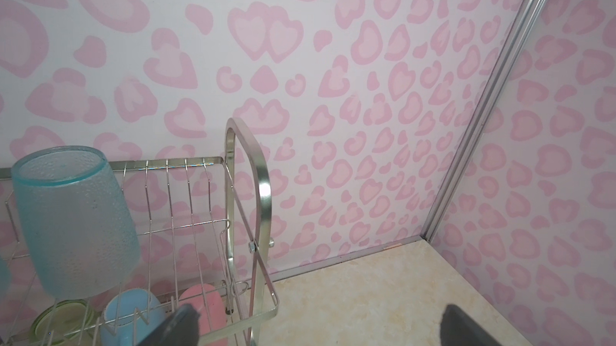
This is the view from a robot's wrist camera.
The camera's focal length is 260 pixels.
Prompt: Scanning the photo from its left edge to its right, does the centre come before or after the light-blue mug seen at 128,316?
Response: after

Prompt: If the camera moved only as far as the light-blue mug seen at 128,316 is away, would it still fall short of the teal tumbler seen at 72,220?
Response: no

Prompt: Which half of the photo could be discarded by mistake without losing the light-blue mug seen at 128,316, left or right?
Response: right

